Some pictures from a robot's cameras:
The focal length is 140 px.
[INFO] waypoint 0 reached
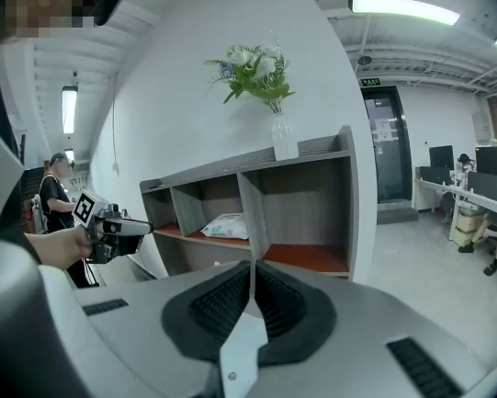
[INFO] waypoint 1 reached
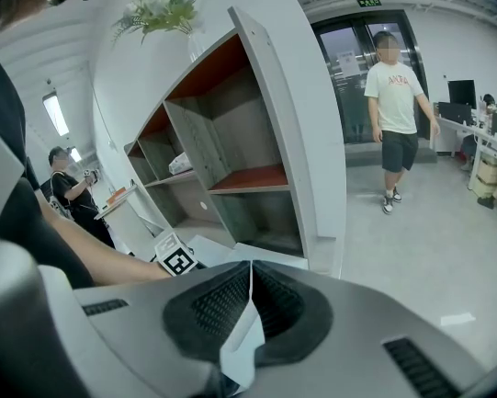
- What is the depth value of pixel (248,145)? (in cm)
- 38.4 centimetres.
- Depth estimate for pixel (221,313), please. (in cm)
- 7.2 centimetres.
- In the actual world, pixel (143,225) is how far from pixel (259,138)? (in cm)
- 151.9 centimetres.
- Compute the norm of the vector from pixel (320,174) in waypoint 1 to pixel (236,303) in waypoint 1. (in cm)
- 34.0 centimetres.
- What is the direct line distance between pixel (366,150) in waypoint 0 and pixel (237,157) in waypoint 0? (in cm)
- 39.7 centimetres.
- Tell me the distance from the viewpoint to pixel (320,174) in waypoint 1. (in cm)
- 32.9 centimetres.
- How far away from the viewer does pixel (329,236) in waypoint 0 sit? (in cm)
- 39.5 centimetres.
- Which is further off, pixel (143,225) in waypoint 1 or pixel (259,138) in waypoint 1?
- Pixel (143,225) in waypoint 1.
